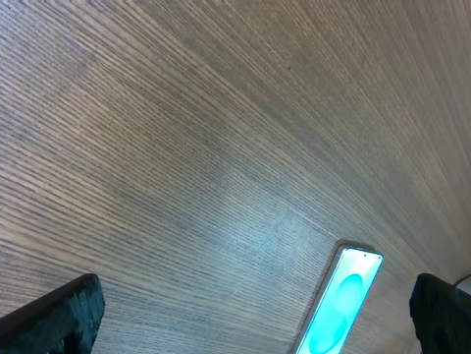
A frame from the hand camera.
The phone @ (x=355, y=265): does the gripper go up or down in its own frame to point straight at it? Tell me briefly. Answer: You'd move down.
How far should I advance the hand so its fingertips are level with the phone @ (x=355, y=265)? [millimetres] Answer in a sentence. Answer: The forward distance from the fingertips along the approach axis to the phone @ (x=355, y=265) is 170 millimetres.
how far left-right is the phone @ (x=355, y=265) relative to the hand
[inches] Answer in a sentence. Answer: The lateral shift required before the jaws line up with the phone @ (x=355, y=265) is 3.7 inches to the right.
